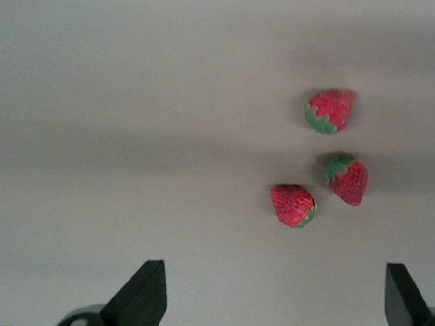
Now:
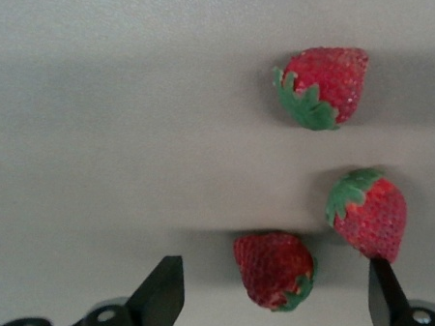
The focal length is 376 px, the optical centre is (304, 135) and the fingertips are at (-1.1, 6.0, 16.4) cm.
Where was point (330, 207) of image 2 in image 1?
[327, 174]
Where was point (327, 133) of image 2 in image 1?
[330, 136]
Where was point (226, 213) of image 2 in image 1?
[267, 173]
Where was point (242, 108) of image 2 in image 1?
[282, 116]
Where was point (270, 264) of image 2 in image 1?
[292, 203]
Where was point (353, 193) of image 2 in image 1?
[340, 168]
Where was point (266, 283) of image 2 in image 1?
[289, 214]
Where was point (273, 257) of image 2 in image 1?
[293, 200]
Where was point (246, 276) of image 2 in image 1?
[277, 208]
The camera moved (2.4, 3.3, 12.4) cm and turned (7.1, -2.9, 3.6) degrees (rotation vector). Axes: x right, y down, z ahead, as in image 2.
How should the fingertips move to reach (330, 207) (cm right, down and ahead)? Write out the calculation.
Match in image 1: (327, 174)
Lens distortion: small
Corrected for the turn = (327, 174) rotated by (-7.1, 2.9, -3.6) degrees = (351, 220)
Parallax in x = 351 - 330 = 21 px
Pixels from centre = 351 - 304 = 47 px
Depth = (focal length * move right - pixels from centre * move ahead) / parallax = (376 * 2.4 - 47 * 12.4) / 21 = (902.4 - 582.8) / 21 = 319.6 / 21 = 15.2 cm
Right of the camera = (x - centre x) * depth / focal length = (330 - 304) * 15.2 / 376 = 1.1 cm
Down from the camera = (y - centre y) * depth / focal length = (207 - 135) * 15.2 / 376 = 2.9 cm
From the fingertips = (right, down, depth) - fingertips = (1.1, 2.9, 15.2) - (-1.1, 6.0, 16.4) = (2.2, -3.1, -1.2) cm
Is that point where the fingertips would close? no
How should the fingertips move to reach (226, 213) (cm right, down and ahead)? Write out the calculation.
Match in image 1: (267, 173)
Lens distortion: small
Corrected for the turn = (267, 173) rotated by (-7.1, 2.9, -3.6) degrees = (290, 222)
Parallax in x = 290 - 226 = 64 px
Pixels from centre = 290 - 304 = -14 px
Depth = (focal length * move right - pixels from centre * move ahead) / parallax = (376 * 2.4 - (-14) * 12.4) / 64 = (902.4 - (-173.6)) / 64 = 1076 / 64 = 16.8 cm
Right of the camera = (x - centre x) * depth / focal length = (226 - 304) * 16.8 / 376 = -3.5 cm
Down from the camera = (y - centre y) * depth / focal length = (213 - 135) * 16.8 / 376 = 3.5 cm
From the fingertips = (right, down, depth) - fingertips = (-3.5, 3.5, 16.8) - (-1.1, 6.0, 16.4) = (-2.4, -2.5, 0.4) cm
Is that point where the fingertips would close? no
